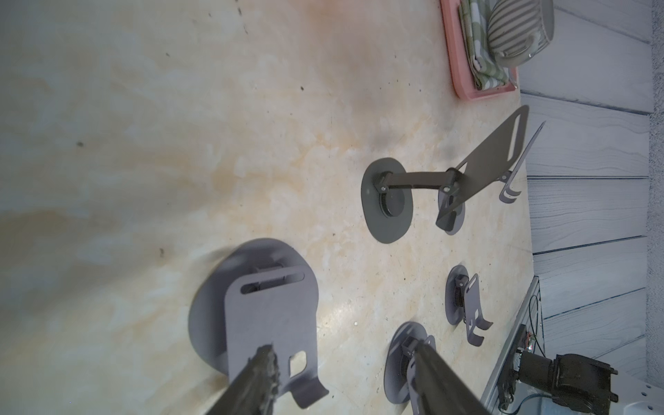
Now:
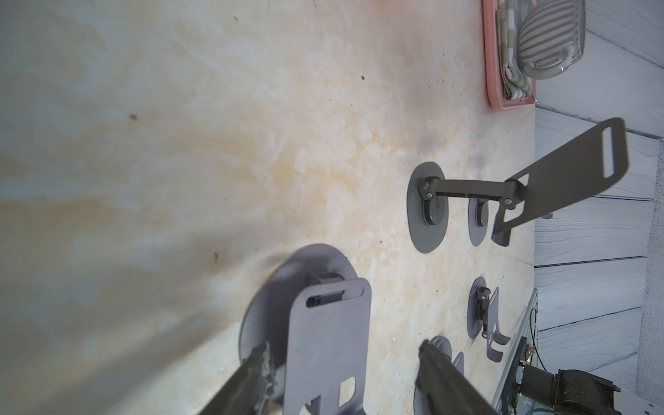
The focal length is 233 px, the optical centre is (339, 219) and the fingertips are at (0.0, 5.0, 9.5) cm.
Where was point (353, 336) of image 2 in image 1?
[297, 317]
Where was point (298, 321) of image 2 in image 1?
[235, 305]
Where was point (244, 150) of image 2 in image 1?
[183, 162]
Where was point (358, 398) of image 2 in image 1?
[311, 369]
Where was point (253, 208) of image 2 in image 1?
[194, 210]
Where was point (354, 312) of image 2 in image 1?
[295, 294]
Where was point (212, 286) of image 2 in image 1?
[159, 276]
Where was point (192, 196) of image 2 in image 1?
[136, 203]
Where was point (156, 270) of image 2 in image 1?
[108, 264]
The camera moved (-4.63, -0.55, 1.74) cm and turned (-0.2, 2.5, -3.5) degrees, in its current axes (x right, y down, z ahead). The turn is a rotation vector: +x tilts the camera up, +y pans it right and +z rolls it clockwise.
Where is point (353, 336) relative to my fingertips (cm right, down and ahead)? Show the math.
In image 1: (297, 317)
Lens distortion: small
With the camera's turn undone = (297, 317) rotated by (0.2, -2.5, 3.5) degrees = (281, 314)
Disparity in x = 281 - 353 = -72 px
Pixels from centre = 281 - 339 = -58 px
Depth = (focal length * move right - pixels from centre * move ahead) / disparity = (233 * (-4.63) - (-58) * 1.74) / (-72) = (-1078.79 - (-100.92)) / (-72) = -977.87 / (-72) = 13.6 cm
Right of the camera: about 0.8 cm
Down from the camera: about 6.3 cm
Offset = (right, down, depth) - fingertips = (0.8, 6.3, 13.6) - (0.0, 5.0, 9.5) = (0.8, 1.3, 4.1) cm
Between the fingers? no
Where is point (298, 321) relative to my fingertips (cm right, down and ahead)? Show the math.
In image 1: (235, 305)
Lens distortion: small
With the camera's turn undone = (235, 305) rotated by (0.2, -2.5, 3.5) degrees = (218, 299)
Disparity in x = 218 - 298 = -80 px
Pixels from centre = 218 - 339 = -121 px
Depth = (focal length * move right - pixels from centre * move ahead) / disparity = (233 * (-4.63) - (-121) * 1.74) / (-80) = (-1078.79 - (-210.54)) / (-80) = -868.25 / (-80) = 10.9 cm
Right of the camera: about -1.9 cm
Down from the camera: about 4.5 cm
Offset = (right, down, depth) - fingertips = (-1.9, 4.5, 10.9) - (0.0, 5.0, 9.5) = (-1.9, -0.5, 1.4) cm
Between the fingers? maybe
